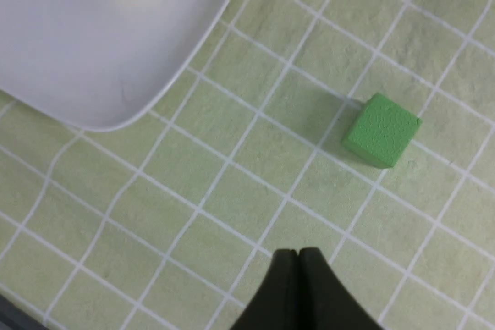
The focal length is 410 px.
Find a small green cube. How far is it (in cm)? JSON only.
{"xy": [377, 139], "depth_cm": 26.0}
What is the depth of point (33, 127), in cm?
30.0
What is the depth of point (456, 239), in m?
0.290
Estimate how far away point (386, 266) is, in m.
0.289
